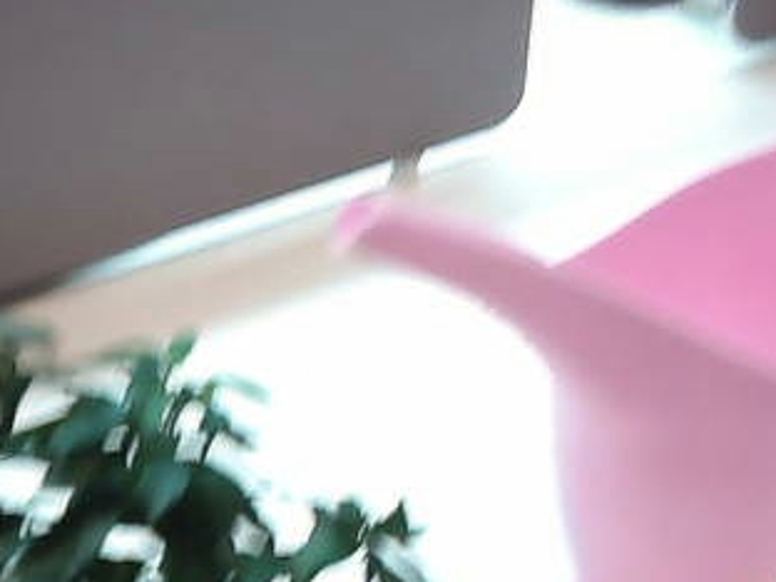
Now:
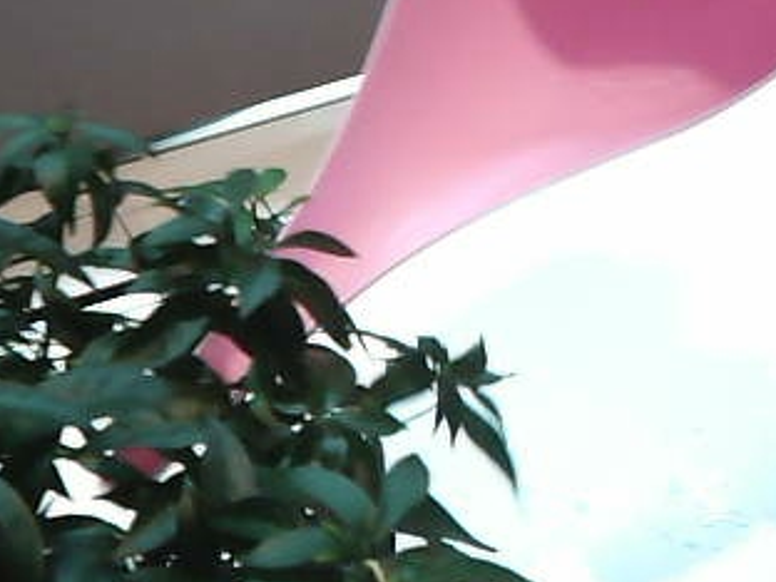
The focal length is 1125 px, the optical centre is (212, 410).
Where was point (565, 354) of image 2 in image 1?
[495, 477]
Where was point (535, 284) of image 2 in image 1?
[462, 407]
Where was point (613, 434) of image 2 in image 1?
[547, 558]
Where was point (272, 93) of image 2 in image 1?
[193, 216]
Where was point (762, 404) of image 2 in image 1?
hidden
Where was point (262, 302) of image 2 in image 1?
[172, 502]
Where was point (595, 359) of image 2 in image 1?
[525, 481]
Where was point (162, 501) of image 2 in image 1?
out of view
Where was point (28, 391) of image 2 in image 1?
out of view
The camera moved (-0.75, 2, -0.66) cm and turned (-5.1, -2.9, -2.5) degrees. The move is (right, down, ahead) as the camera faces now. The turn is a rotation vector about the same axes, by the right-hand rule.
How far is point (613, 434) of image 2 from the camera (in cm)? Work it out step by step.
Same point in image 1: (547, 558)
Lens distortion: small
With the camera's turn undone = (547, 558) rotated by (5.1, 2.9, 2.5) degrees = (602, 474)
Shift in y = 474 - 434 = 40 px
Pixels from centre = 474 - 410 = 64 px
Depth = (focal length · move down - pixels from centre · move ahead) / shift = (1125 · 2 - 64 · (-0.66)) / 40 = (2250 - (-42.24)) / 40 = 2292.24 / 40 = 57.3 cm
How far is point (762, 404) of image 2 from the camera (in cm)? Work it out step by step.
Same point in image 1: hidden, so can't triangulate
Estimated depth ≈ 58.4 cm
